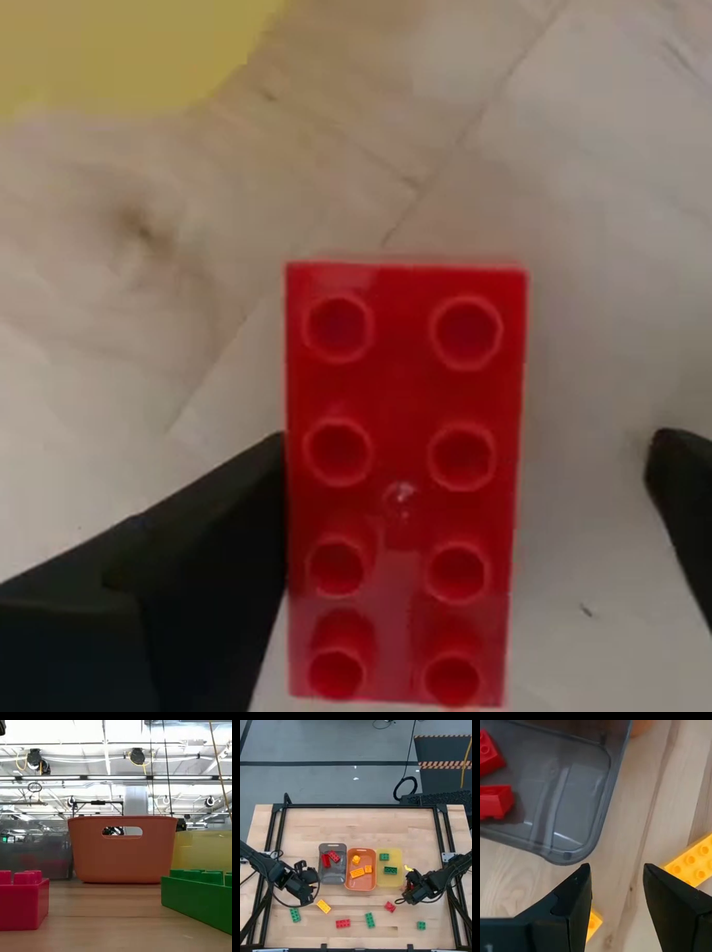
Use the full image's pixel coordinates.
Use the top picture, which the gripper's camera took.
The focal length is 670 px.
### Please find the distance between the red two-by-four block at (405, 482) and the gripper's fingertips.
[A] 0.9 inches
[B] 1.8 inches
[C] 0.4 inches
[A]

